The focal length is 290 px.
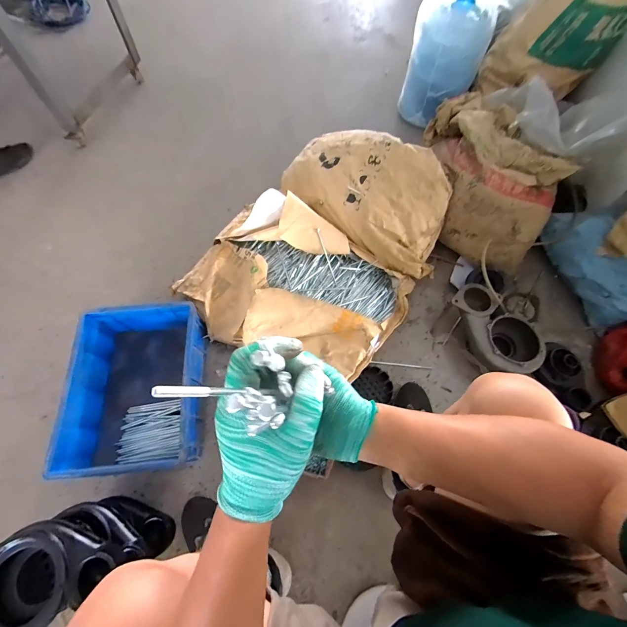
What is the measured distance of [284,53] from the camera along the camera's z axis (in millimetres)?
1335

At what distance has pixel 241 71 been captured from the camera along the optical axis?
125.6 centimetres

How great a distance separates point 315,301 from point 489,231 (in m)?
0.587

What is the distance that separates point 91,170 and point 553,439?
5.320 feet

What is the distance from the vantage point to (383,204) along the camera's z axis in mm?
870

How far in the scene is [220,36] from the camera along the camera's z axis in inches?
50.41

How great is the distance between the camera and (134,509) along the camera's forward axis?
2.124 feet

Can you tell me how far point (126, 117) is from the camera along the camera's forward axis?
50.63 inches

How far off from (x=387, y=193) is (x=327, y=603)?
3.445 feet

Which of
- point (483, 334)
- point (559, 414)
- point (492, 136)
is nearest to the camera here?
point (559, 414)

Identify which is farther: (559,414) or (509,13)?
(509,13)

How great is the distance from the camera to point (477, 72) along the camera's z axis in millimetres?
1167

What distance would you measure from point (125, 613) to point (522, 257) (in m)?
1.208

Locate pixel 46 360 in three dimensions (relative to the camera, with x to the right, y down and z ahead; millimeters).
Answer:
(-843, 147, 922)

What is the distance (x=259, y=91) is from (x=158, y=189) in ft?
1.898

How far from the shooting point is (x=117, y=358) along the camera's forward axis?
33.75 inches

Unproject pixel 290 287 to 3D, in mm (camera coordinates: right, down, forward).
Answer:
(-74, -82, 920)

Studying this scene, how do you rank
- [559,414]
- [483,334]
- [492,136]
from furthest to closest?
1. [492,136]
2. [483,334]
3. [559,414]

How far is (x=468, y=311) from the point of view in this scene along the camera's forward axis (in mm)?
844

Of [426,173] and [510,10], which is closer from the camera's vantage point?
[426,173]

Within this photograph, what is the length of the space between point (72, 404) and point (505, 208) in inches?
49.64

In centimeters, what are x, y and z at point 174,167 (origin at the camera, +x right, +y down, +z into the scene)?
(-58.1, -60.7, 121.6)

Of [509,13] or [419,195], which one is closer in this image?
[419,195]
